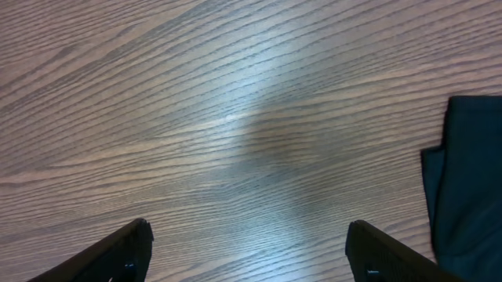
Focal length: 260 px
Measured along the approach axis, the fingertips are short of the black garment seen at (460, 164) by 16 cm.
To line up with the black garment, the gripper must shift right.
